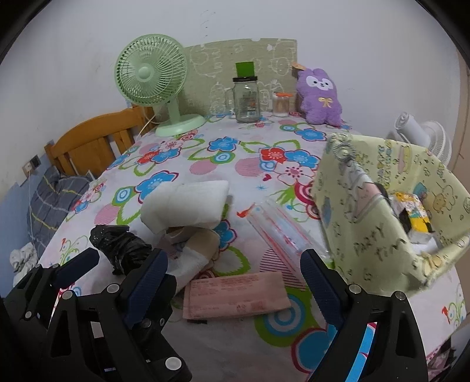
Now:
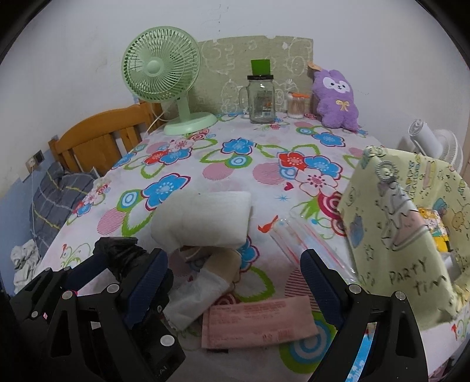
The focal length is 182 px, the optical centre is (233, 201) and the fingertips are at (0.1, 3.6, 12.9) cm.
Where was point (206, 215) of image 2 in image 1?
[187, 200]
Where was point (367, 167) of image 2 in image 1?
[330, 151]
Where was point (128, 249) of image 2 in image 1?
[122, 234]
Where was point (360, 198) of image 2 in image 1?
[327, 181]
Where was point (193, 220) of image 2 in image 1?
[176, 204]
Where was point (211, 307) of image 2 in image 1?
[192, 281]
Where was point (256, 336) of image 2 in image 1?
[231, 306]
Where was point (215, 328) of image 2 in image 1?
[194, 300]
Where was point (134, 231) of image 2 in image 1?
[128, 221]
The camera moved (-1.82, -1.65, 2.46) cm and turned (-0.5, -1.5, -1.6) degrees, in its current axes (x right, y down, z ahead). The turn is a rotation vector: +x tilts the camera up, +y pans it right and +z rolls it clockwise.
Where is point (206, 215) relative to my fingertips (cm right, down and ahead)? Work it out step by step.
Match in image 1: (187, 200)
Lens distortion: small
Without the rotation = (187, 200) rotated by (0.5, 1.5, 1.6) degrees = (192, 197)
Disparity in y = 197 - 215 = -18 px
Pixels from centre = 197 - 201 = -4 px
Depth = (focal length * move down - pixels from centre * move ahead) / disparity = (182 * (-1.65) - (-4) * 2.46) / (-18) = (-300.3 - (-9.84)) / (-18) = -290.46 / (-18) = 16.1 cm
Right of the camera = (x - centre x) * depth / focal length = (206 - 233) * 16.1 / 182 = -2.4 cm
Down from the camera = (y - centre y) * depth / focal length = (215 - 201) * 16.1 / 182 = 1.2 cm
From the fingertips = (right, down, depth) - fingertips = (-2.4, 1.2, 16.1) - (0.1, 3.6, 12.9) = (-2.5, -2.4, 3.2) cm
Between the fingers? no
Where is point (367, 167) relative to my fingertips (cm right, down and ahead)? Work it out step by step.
Match in image 1: (330, 151)
Lens distortion: too large to triangulate
Depth by eye ~ 12.3 cm
Right of the camera ~ 11.6 cm
Down from the camera ~ -3.0 cm
From the fingertips = (right, down, depth) - fingertips = (11.6, -3.0, 12.3) - (0.1, 3.6, 12.9) = (11.5, -6.6, -0.6) cm
Between the fingers? no
